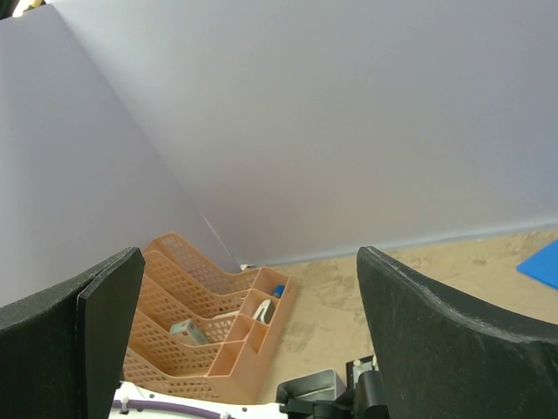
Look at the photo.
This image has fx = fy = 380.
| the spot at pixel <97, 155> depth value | 95.3 centimeters |
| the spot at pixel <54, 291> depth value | 9.3 centimeters |
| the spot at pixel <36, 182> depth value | 82.7 centimeters |
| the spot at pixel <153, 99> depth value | 98.4 centimeters |
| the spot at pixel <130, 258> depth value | 13.0 centimeters |
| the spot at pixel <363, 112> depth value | 76.9 centimeters |
